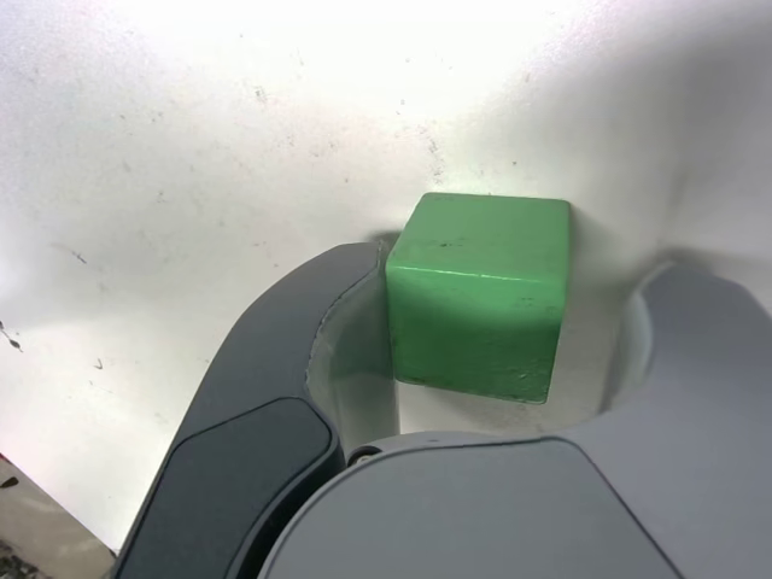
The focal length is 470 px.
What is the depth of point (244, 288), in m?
0.186
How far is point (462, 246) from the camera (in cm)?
11.1
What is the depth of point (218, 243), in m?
0.175
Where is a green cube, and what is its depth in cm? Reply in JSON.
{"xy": [478, 264], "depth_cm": 10.5}
